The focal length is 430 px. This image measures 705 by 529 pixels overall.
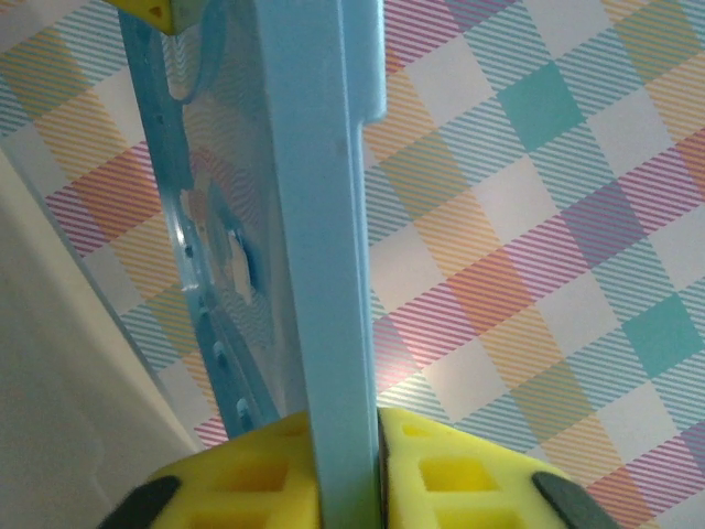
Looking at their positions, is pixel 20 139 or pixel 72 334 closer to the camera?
pixel 72 334

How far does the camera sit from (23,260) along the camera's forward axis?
28.1 centimetres

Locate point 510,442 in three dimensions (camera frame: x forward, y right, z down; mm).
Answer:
(585, 222, 240)

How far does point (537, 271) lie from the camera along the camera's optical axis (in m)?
0.57

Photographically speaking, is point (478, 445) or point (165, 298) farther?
point (165, 298)

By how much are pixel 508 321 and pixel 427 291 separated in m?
0.12

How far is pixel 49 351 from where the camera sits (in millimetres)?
285

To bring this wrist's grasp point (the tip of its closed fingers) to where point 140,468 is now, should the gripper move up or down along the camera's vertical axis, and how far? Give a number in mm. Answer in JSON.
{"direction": "down", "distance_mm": 104}

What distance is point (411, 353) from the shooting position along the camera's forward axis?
572mm

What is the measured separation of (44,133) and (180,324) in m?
0.29

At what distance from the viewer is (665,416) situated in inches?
23.16

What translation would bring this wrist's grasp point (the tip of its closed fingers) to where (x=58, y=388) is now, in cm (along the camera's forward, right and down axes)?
(19.4, -19.5, 4.7)

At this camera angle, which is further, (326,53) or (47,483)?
(47,483)

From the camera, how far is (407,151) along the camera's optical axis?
1.823ft

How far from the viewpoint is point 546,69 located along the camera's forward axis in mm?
554

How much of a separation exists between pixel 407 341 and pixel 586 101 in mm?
389

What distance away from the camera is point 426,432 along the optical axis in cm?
7.7

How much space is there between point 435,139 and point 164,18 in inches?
17.46

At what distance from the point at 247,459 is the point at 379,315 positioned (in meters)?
0.50

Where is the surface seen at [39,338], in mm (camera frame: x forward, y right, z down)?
(284, -204, 48)

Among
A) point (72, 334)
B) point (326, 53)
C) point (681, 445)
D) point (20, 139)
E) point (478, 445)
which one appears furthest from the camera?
point (681, 445)

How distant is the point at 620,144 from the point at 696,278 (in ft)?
0.68

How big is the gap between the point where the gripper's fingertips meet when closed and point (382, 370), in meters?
0.49

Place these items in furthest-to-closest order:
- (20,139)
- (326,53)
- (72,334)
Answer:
1. (20,139)
2. (72,334)
3. (326,53)

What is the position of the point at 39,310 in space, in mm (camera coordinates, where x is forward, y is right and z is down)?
(283, -204, 29)

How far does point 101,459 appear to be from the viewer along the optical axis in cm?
29.2

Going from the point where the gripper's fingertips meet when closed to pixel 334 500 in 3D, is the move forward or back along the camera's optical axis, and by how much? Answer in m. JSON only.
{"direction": "back", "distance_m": 0.028}
